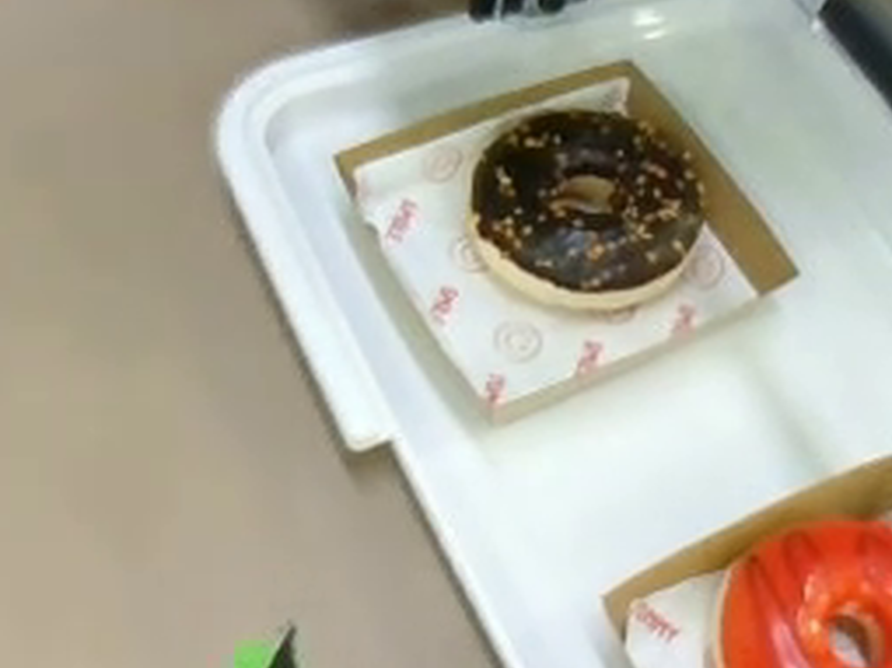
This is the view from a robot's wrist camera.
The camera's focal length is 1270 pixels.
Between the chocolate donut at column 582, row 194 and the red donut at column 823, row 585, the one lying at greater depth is the chocolate donut.
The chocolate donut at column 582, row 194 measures 9.1 centimetres across.
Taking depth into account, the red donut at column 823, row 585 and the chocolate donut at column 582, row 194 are 18.2 centimetres apart.
